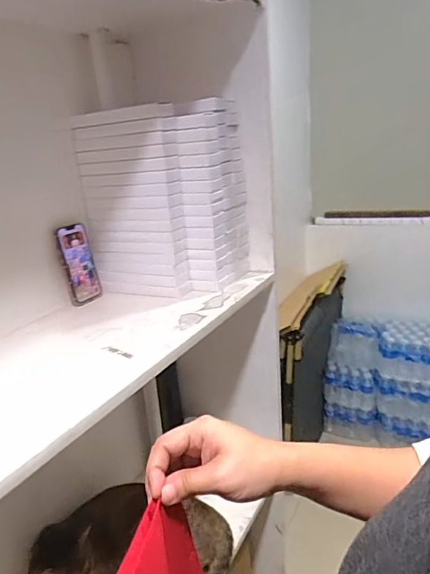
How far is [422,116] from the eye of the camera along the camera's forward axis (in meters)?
1.881

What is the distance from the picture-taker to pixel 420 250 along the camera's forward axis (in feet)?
6.536

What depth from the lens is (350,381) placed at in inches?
77.58

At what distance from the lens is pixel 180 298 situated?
84.1 centimetres

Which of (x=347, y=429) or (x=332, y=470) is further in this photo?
(x=347, y=429)

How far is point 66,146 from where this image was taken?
2.645 ft

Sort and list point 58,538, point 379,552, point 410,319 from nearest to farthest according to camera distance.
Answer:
point 379,552 → point 58,538 → point 410,319

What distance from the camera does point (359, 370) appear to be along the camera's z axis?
76.76 inches

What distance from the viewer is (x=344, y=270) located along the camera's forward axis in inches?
79.75

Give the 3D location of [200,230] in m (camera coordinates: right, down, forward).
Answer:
(-0.029, -0.103, 0.814)

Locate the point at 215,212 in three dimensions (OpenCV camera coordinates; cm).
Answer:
(-0.2, -13.3, 80.7)

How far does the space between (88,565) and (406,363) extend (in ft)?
5.023

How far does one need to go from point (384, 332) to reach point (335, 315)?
0.700 ft

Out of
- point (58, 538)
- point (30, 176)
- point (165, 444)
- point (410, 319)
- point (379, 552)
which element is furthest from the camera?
point (410, 319)

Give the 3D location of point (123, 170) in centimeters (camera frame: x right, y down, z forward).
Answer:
(-16.8, -21.1, 79.8)

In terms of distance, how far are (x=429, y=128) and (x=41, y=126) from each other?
1678 mm

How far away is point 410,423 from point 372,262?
0.719 m

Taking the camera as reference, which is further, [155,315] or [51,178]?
[51,178]

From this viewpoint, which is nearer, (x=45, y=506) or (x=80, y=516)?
(x=80, y=516)

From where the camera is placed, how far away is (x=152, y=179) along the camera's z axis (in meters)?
0.779

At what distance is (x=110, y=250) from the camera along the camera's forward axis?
0.861 metres

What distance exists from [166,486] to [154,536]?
0.038 metres

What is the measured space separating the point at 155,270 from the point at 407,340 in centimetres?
136.3
